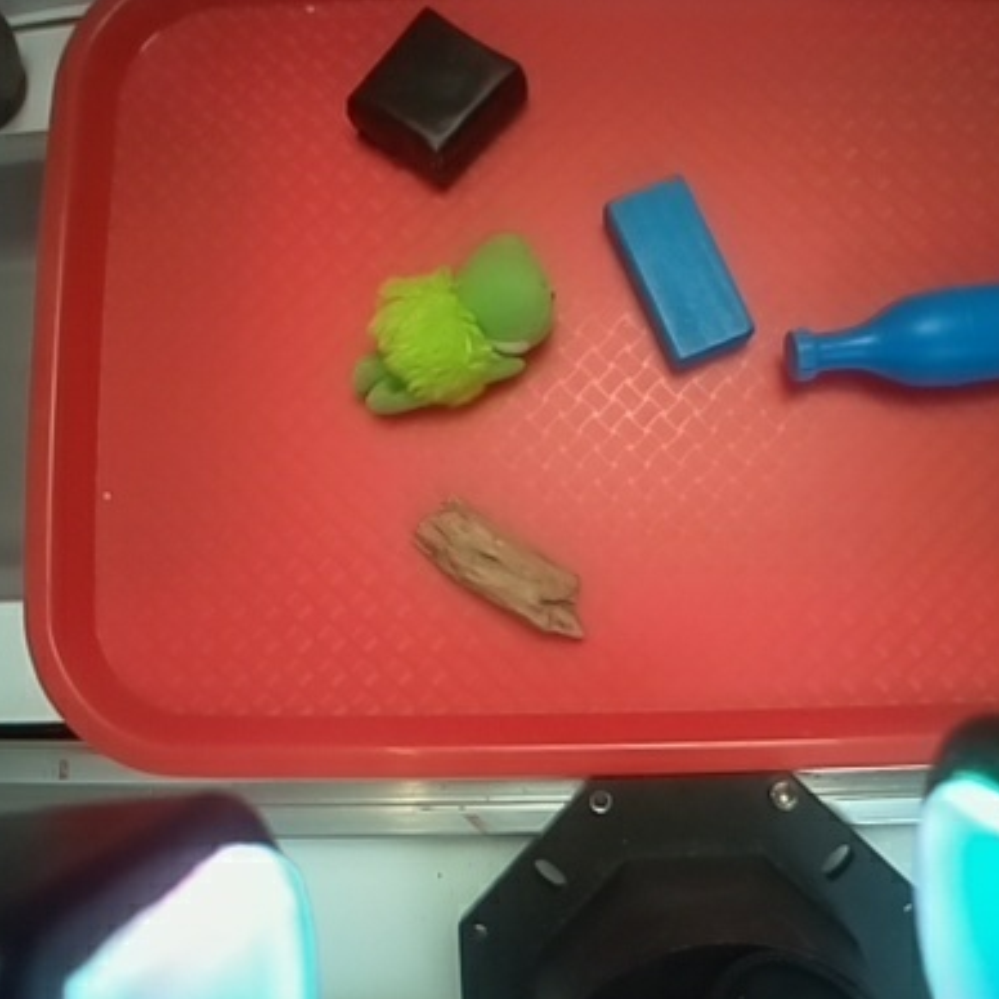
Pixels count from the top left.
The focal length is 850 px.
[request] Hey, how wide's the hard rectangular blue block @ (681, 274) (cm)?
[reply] Approximately 3.0cm.
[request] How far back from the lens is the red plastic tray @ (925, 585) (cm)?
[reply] The depth is 28.8cm.
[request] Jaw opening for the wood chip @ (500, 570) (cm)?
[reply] About 2.2cm, judging by the image.
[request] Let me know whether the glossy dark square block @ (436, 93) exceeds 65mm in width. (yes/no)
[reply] no
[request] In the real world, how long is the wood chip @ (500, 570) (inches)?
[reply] 2.4in or so.
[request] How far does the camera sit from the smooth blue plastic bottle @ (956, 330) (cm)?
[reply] 27.0cm from the camera.
